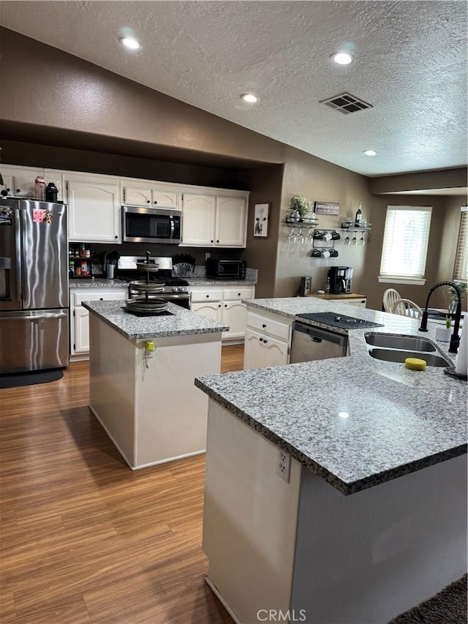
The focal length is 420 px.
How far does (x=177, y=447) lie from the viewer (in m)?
2.75

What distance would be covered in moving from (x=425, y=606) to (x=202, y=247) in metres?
4.92

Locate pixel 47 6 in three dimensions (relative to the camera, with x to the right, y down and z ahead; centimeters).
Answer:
(-135, -220, 300)

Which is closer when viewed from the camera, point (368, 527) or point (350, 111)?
point (368, 527)

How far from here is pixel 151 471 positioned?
8.60ft

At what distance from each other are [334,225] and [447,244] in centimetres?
175

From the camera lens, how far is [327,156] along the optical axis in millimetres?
5438

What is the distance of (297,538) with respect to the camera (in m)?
1.20

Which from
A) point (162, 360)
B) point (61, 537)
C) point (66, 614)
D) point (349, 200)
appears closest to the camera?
point (66, 614)

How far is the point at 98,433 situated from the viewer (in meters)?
3.07

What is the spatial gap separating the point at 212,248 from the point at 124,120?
236 centimetres

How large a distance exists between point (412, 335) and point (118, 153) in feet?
13.2

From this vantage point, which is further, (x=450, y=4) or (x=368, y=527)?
(x=450, y=4)

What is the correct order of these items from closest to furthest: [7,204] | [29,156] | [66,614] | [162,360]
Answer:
[66,614]
[162,360]
[7,204]
[29,156]

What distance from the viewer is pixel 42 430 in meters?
3.07

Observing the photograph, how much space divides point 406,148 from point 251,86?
6.74ft

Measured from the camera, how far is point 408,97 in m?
3.37

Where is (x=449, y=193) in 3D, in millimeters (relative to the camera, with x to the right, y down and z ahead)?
(3030, -1667, 5863)

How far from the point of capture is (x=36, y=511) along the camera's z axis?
7.22 feet

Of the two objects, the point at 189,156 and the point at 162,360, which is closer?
the point at 162,360

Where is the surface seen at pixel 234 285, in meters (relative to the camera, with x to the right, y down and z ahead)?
(0.00, -0.35, 5.60)

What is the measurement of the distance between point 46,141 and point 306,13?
125 inches

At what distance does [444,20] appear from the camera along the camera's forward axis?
7.48ft
